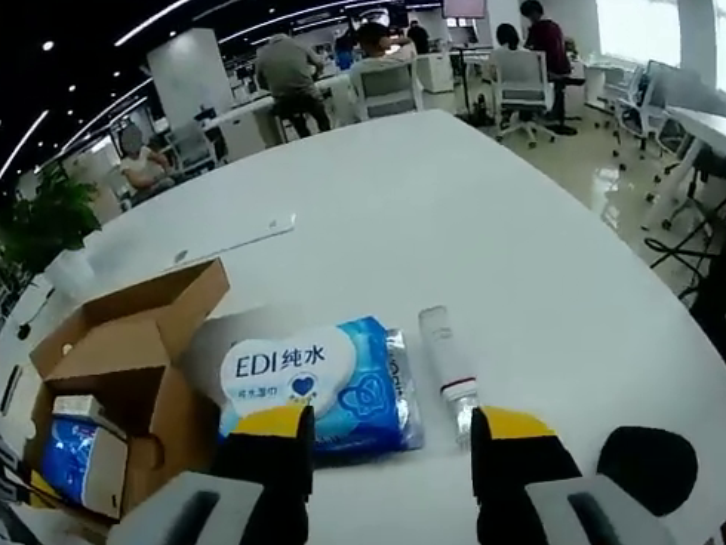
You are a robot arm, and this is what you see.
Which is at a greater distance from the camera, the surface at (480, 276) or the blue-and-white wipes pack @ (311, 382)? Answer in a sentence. Of the pair the surface at (480, 276) and the blue-and-white wipes pack @ (311, 382), the one farther out is the surface at (480, 276).
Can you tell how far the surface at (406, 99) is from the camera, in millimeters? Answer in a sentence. The estimated depth of the surface at (406, 99) from the camera is 2069 mm.
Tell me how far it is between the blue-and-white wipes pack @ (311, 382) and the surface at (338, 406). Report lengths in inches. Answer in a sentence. Taking depth into account, the blue-and-white wipes pack @ (311, 382) and the surface at (338, 406) are 1.0 in apart.
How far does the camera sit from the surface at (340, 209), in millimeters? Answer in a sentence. The surface at (340, 209) appears at a camera distance of 513 mm.
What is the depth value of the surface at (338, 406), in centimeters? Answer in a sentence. From where the picture was taken, the surface at (338, 406) is about 19.1 cm away.
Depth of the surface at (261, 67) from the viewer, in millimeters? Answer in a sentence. The range from the camera to the surface at (261, 67) is 2149 mm.
